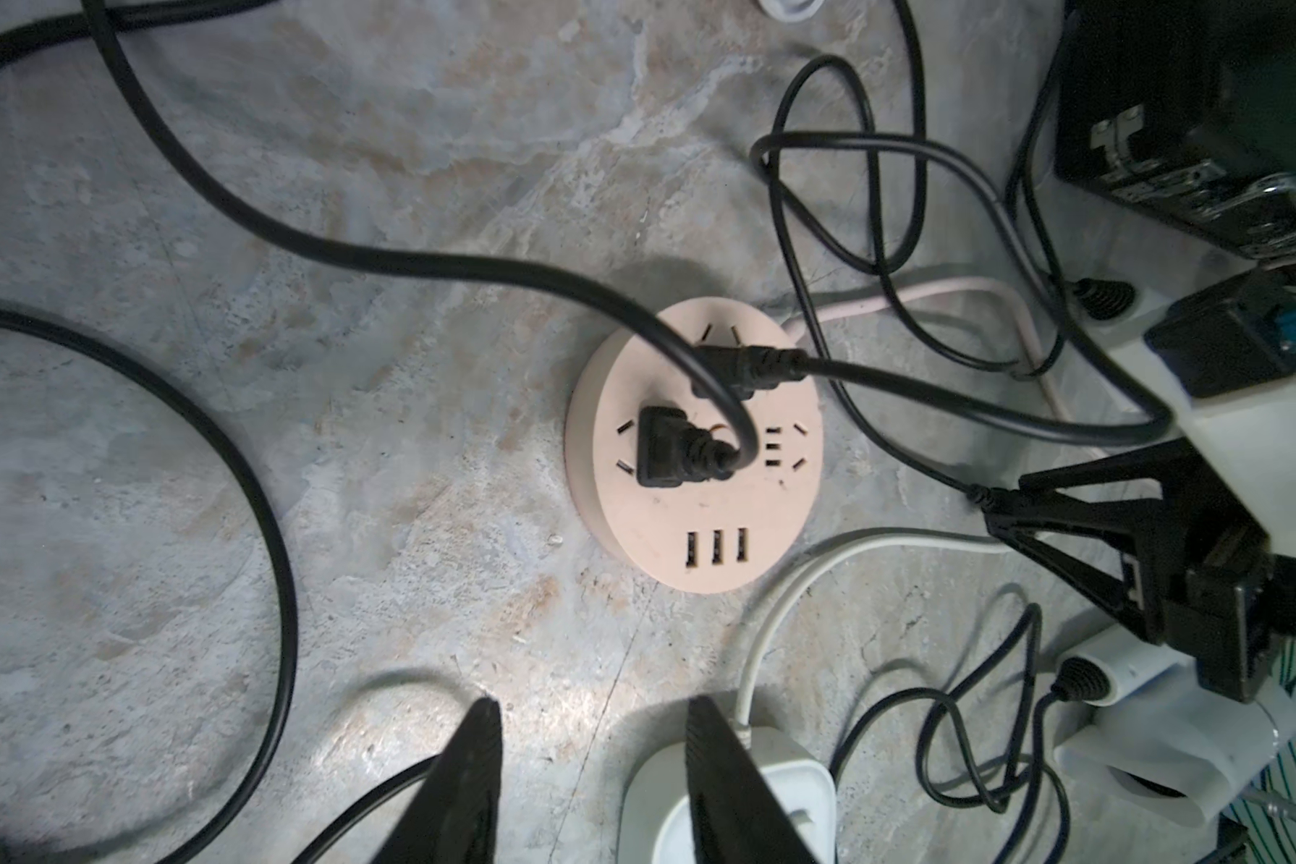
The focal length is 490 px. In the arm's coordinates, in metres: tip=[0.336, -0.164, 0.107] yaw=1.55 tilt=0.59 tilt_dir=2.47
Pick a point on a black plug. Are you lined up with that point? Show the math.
Black plug: pixel (681, 455)
Going straight down, the gripper lands at: (494, 577)
Gap right in the image ≈ 0.049 m
Gap up in the image ≈ 0.045 m
Image right, in the arm's axes = (cos(yaw), sin(yaw)) = (cos(1.55), sin(1.55)) = (0.021, 1.000)
Image up, in the arm's axes = (-sin(yaw), cos(yaw)) = (-1.000, 0.021)
Move = gap right × image right + gap up × image up = 0.049 × (0.021, 1.000) + 0.045 × (-1.000, 0.021) = (-0.044, 0.050) m
Target = tip + move = (0.336, -0.164) + (-0.044, 0.050) = (0.292, -0.114) m
Distance to move = √((-0.044)² + 0.050²) = 0.067 m
Lined up (within 0.02 m)? 0.067 ≥ 0.02, so no
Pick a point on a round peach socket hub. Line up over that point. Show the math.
Round peach socket hub: pixel (710, 533)
Going straight down, the gripper lands at: (494, 577)
Gap right in the image ≈ 0.078 m
Gap up in the image ≈ 0.015 m
Image right, in the arm's axes = (cos(yaw), sin(yaw)) = (cos(1.55), sin(1.55)) = (0.021, 1.000)
Image up, in the arm's axes = (-sin(yaw), cos(yaw)) = (-1.000, 0.021)
Move = gap right × image right + gap up × image up = 0.078 × (0.021, 1.000) + 0.015 × (-1.000, 0.021) = (-0.013, 0.078) m
Target = tip + move = (0.336, -0.164) + (-0.013, 0.078) = (0.323, -0.086) m
Distance to move = √((-0.013)² + 0.078²) = 0.079 m
Already lined up (within 0.02 m)? 0.079 ≥ 0.02, so no
